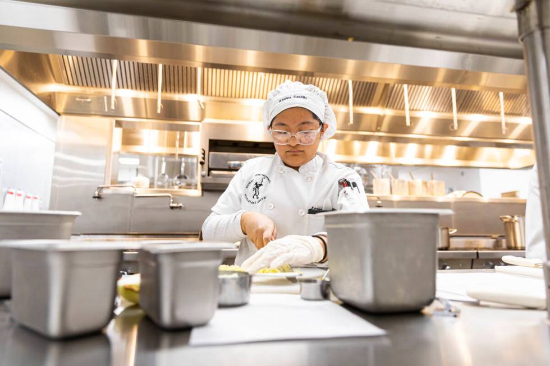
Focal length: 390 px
Taking depth into account, the stainless steel container at pixel column 383, row 258 and the white chef hat at pixel column 300, row 100 are 0.799 meters apart.
The distance from the camera to the white latex glove is 0.826 meters.
Comparing the white chef hat with the stainless steel container at pixel column 383, row 258, the object at greater depth is the white chef hat.
The depth of the safety glasses is 1.255 meters.
The spot at column 302, row 209 is at a depth of 1.359 meters.
Relative to the camera, the spot at column 42, row 221 sits at a depth of 0.618 meters.
The distance of the white latex glove at pixel column 285, row 253 from the safety glasses at pixel column 298, row 136 is about 0.524 meters.
